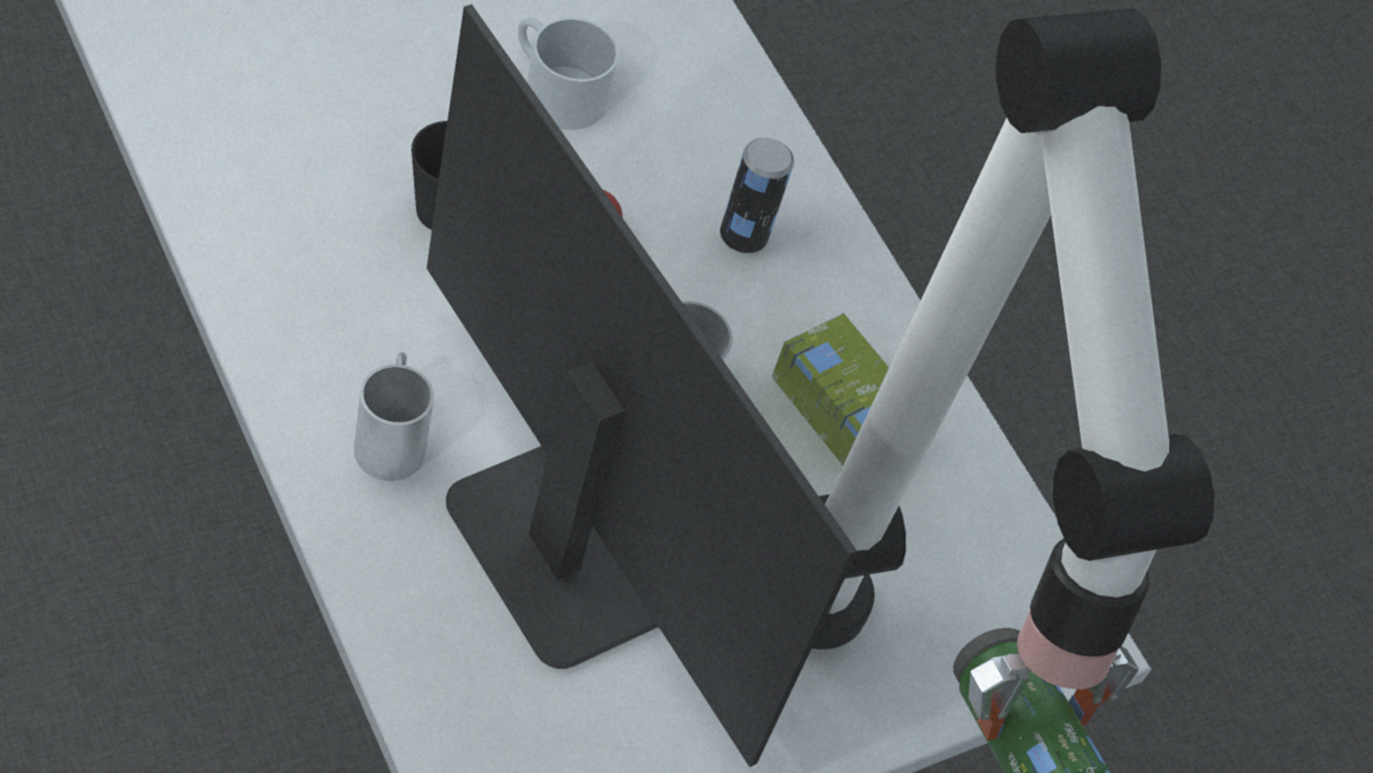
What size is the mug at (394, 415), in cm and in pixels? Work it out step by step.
True size ≈ 12.2 cm
Edge pixels: (387, 480), (401, 352)
Size in pixels = √((401 - 387)² + (480 - 352)²) = 129 px
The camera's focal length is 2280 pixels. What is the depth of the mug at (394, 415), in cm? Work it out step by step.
Depth = focal length · true size / size in pixels = 2280 · 12.2 / 129 = 215.6 cm
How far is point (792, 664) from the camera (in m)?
1.824
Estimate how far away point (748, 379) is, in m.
2.316
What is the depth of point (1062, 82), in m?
1.501
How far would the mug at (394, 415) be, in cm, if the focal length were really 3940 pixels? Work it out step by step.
Depth = focal length · true size / size in pixels = 3940 · 12.2 / 129 = 372.6 cm
